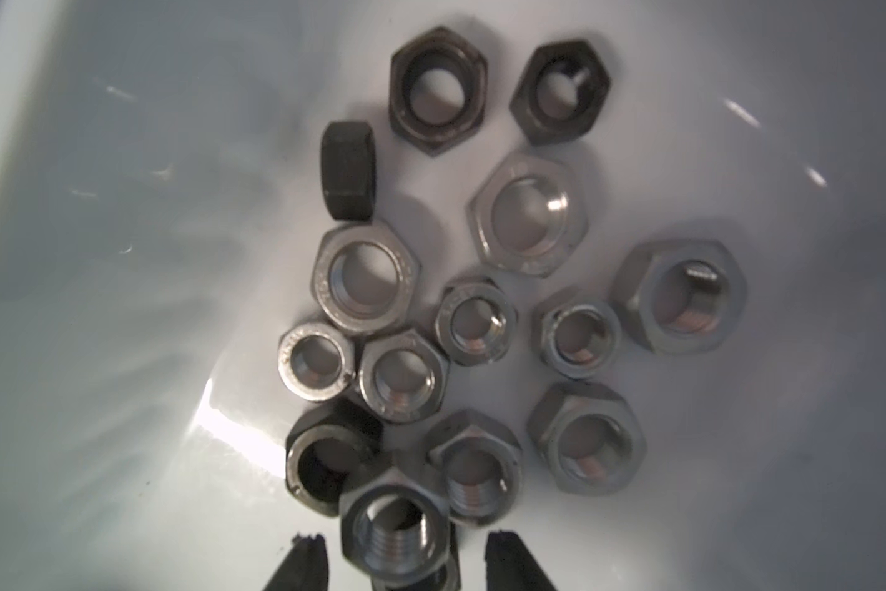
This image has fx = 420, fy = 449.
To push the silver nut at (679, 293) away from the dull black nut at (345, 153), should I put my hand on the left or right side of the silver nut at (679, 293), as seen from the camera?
left
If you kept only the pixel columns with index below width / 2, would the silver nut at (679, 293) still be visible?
no
